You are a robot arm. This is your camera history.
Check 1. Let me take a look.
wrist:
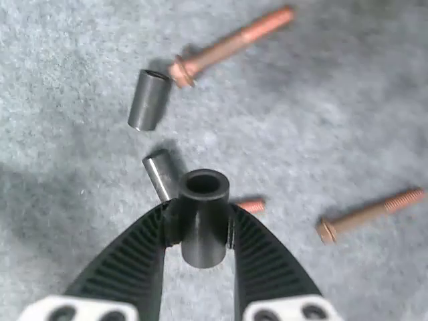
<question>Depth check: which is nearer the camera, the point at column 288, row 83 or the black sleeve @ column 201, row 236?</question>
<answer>The black sleeve @ column 201, row 236 is nearer.</answer>
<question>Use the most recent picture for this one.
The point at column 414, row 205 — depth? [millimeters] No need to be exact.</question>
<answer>210 millimeters from the camera.</answer>
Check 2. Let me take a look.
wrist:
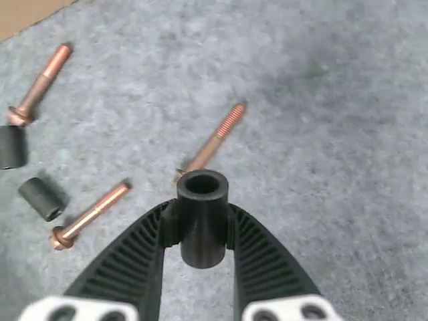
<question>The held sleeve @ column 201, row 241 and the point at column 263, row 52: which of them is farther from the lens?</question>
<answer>The point at column 263, row 52, I'd say.</answer>
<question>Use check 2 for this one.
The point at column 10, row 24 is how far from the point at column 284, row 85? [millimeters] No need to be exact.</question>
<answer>About 214 millimeters, straight-line.</answer>
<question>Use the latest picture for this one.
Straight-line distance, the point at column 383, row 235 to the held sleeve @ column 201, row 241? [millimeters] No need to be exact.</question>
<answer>155 millimeters or so.</answer>
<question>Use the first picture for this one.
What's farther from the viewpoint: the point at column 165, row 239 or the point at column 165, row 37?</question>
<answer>The point at column 165, row 37 is more distant.</answer>
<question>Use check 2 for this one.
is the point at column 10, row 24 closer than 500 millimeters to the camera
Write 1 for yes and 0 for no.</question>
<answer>1</answer>
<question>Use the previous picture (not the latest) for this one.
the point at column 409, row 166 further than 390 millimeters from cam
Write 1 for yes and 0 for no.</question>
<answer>0</answer>
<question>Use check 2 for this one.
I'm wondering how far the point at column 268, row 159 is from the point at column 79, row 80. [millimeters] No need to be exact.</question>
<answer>Best guess: 160 millimeters.</answer>
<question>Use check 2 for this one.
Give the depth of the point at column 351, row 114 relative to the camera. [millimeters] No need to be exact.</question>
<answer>Estimated at 212 millimeters.</answer>
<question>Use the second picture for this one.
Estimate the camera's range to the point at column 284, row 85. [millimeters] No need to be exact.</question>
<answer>It's 218 millimeters away.</answer>
